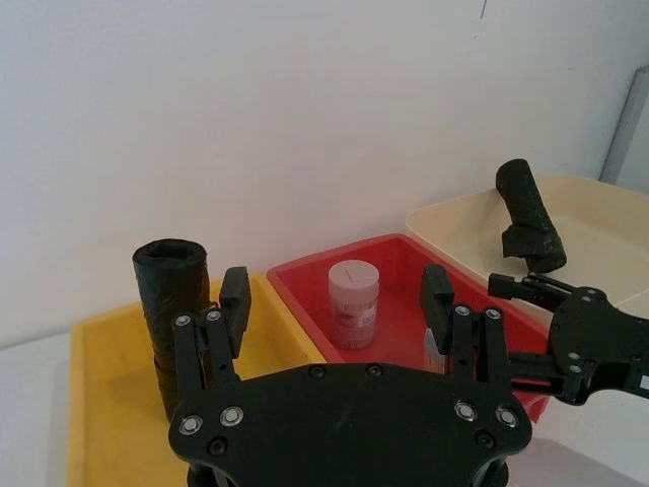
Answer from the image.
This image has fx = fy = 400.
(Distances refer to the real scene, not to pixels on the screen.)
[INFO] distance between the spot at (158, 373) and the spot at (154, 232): 0.18 metres
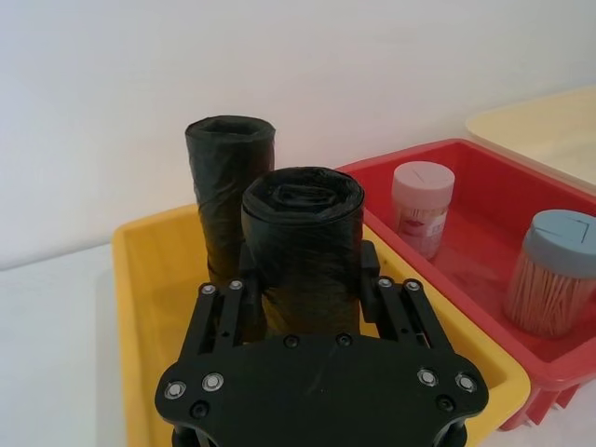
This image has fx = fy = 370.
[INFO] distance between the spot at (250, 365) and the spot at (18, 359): 0.27 metres
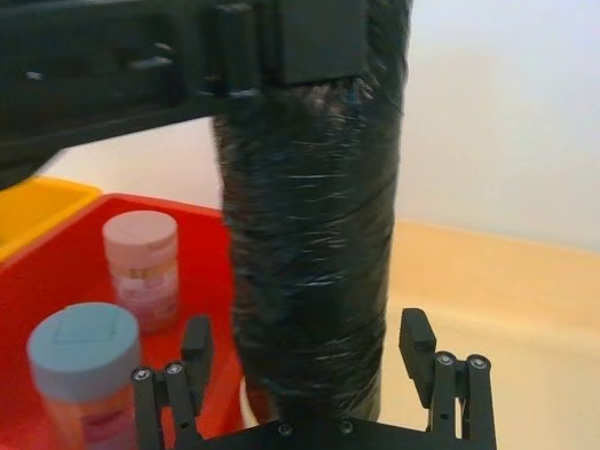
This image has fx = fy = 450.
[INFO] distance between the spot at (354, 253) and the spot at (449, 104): 0.32 metres
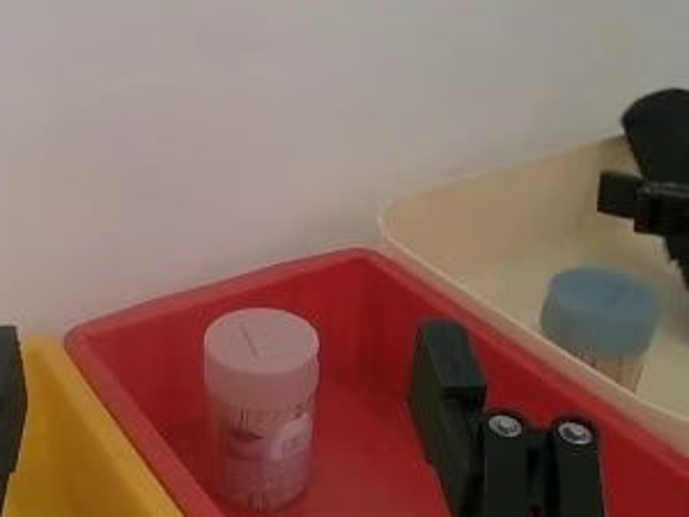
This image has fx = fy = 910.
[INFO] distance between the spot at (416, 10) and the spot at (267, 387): 0.29 metres
